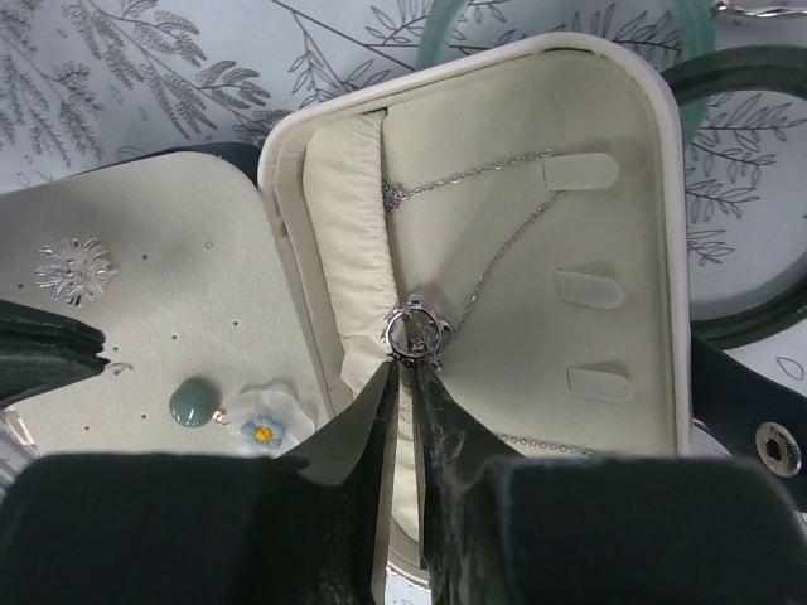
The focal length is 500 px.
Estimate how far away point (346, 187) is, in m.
0.14
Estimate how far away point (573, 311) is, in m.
0.12
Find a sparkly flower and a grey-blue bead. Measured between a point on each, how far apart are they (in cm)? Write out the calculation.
Sparkly flower: pixel (267, 421), depth ≈ 15.7 cm
Grey-blue bead: pixel (194, 402), depth ≈ 15.3 cm
Gap in the image plane ≈ 2.3 cm
Depth gap = 15.7 − 15.3 = 0.4 cm
Total distance = √(gap in the image plane² + depth gap²) = √(2.3² + 0.4²) = 2.3 cm
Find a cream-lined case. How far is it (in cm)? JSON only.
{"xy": [245, 286], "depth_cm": 14.6}
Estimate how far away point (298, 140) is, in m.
0.14
